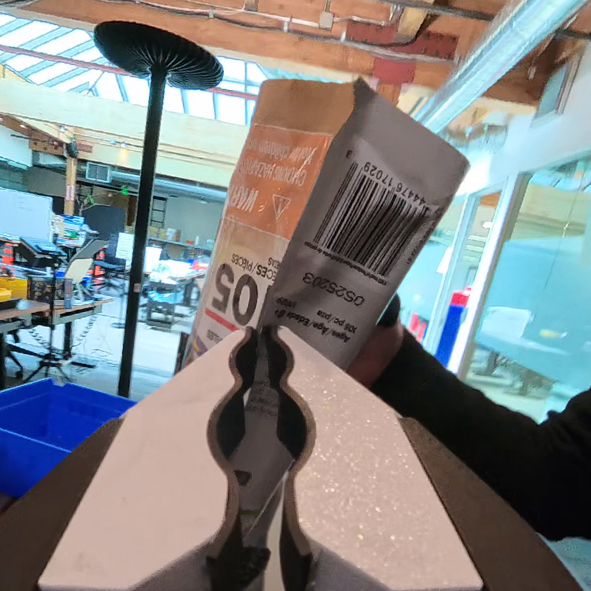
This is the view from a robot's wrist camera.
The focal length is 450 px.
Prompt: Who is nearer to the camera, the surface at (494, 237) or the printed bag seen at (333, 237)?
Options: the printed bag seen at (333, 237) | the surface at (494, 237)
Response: the printed bag seen at (333, 237)

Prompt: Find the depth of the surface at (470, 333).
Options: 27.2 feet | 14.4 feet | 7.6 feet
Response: 14.4 feet

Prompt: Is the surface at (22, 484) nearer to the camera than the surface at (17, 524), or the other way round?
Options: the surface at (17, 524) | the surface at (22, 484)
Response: the surface at (17, 524)

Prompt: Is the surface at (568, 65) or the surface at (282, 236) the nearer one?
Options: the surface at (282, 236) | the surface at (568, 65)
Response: the surface at (282, 236)

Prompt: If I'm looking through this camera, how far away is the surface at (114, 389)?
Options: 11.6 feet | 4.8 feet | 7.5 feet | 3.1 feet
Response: 11.6 feet

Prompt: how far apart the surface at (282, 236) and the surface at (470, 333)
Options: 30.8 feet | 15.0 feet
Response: 15.0 feet

